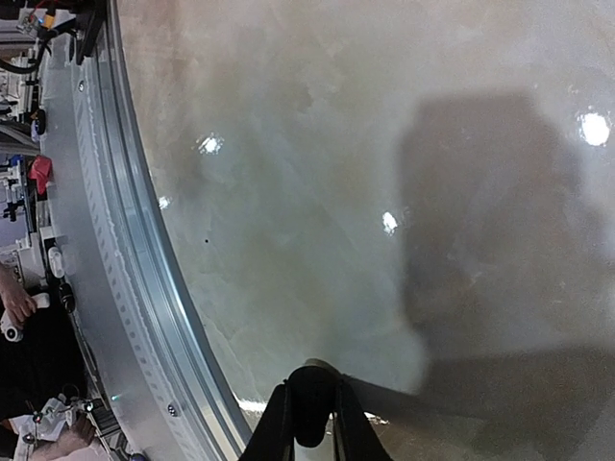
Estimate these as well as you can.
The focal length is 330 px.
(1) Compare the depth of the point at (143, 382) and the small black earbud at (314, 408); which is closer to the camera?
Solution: small black earbud at (314, 408)
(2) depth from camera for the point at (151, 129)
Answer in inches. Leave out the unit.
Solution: 5.8
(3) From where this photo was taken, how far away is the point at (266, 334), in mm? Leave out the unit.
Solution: 115
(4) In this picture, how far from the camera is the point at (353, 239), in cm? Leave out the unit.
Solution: 8.4
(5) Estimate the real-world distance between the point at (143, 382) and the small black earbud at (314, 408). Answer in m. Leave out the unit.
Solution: 0.230
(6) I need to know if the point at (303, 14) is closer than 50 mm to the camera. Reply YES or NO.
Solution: NO
